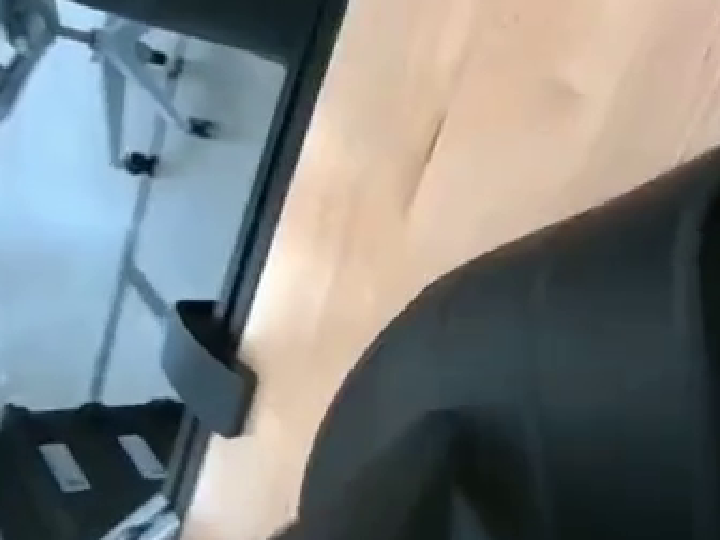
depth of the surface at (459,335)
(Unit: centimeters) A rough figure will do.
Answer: The camera is 11 cm from the surface at (459,335).
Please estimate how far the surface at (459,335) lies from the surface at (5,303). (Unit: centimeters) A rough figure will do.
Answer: They're about 310 cm apart.
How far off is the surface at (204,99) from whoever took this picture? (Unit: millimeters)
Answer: I'd say 1854 mm.
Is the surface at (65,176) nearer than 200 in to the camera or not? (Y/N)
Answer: Y
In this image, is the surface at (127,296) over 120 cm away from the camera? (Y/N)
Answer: Y
